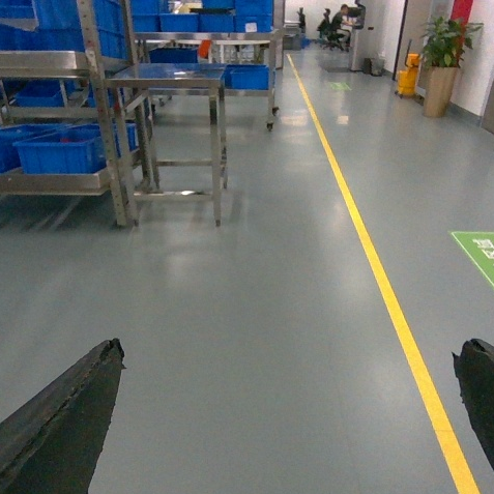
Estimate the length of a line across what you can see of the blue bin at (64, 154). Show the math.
Real size ≈ 39.0 cm
Edges: (22, 165), (102, 145)
Size in pixels = √((102 − 22)² + (165 − 145)²) = 82 px
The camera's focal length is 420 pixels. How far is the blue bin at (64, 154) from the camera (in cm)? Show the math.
Distance from the camera = focal length × real size / size in pixels = 420 × 39.0 / 82 = 199.8 cm
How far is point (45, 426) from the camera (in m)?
0.069
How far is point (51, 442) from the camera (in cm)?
6.9
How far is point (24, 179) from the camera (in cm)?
202.7
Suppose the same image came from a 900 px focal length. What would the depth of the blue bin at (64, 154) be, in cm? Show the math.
Distance from the camera = focal length × real size / size in pixels = 900 × 39.0 / 82 = 428.0 cm
